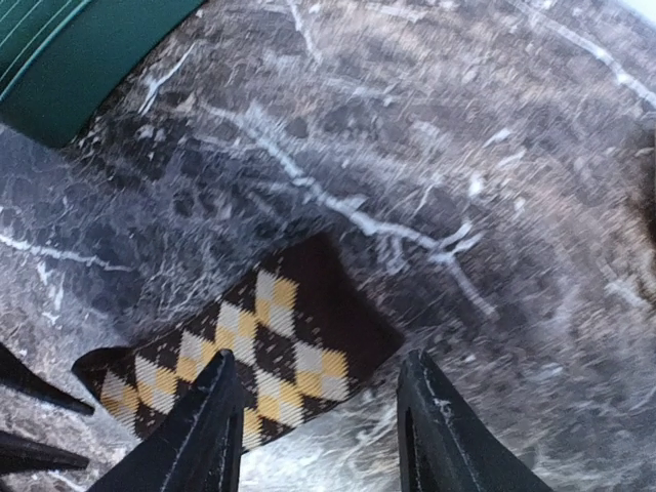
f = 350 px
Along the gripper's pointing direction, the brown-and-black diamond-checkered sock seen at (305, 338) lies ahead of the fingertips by 2.3 inches.
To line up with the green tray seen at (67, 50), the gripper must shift left.
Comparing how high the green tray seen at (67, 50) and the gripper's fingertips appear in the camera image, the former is higher.
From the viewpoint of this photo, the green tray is 6.6 inches away.
